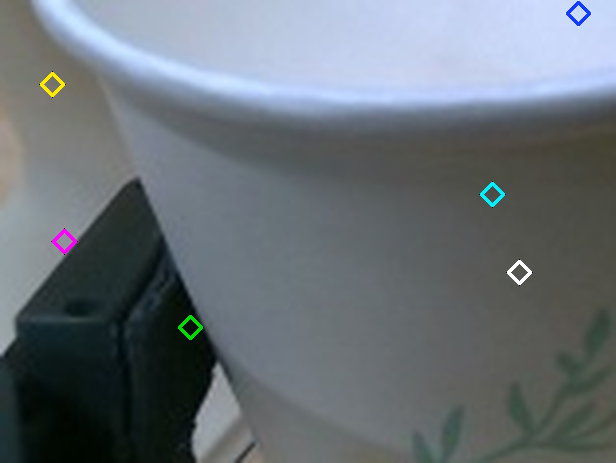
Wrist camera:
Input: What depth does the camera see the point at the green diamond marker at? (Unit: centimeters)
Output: Roughly 8.5 cm.
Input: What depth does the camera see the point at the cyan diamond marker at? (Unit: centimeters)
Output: Roughly 4.6 cm.
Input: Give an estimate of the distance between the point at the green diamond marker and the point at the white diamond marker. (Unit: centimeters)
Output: Roughly 4.2 cm.
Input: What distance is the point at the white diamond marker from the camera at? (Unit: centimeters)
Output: Roughly 5.1 cm.
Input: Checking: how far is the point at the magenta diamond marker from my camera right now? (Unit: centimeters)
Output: Roughly 23.6 cm.
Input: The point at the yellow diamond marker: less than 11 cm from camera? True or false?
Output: False.
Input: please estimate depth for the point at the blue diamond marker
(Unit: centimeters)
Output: Roughly 8.8 cm.
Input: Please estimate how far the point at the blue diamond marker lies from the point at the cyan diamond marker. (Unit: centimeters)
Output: Roughly 5.1 cm.
